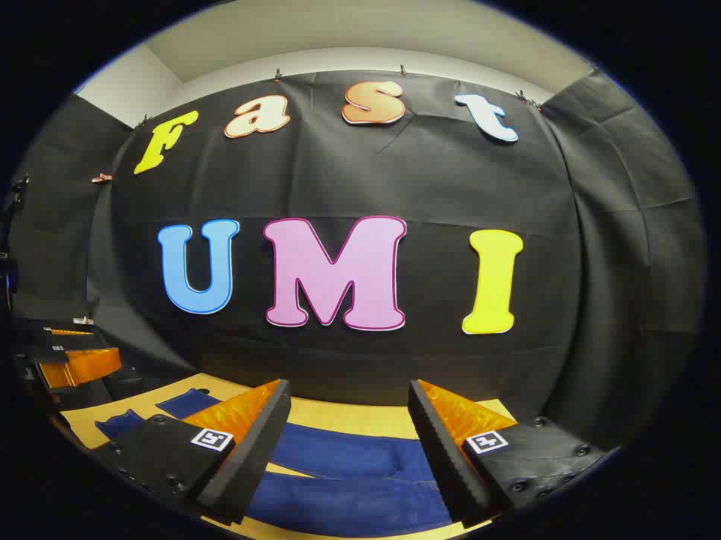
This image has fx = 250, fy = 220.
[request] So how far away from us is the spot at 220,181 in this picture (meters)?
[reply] approximately 0.577 meters
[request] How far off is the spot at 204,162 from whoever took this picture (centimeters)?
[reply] approximately 57.5 centimeters
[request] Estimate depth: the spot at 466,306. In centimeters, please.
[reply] approximately 54.1 centimeters
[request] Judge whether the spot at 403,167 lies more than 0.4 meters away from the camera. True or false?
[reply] true
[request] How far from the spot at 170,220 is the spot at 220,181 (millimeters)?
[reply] approximately 217 millimeters
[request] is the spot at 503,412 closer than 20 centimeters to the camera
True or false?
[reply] false
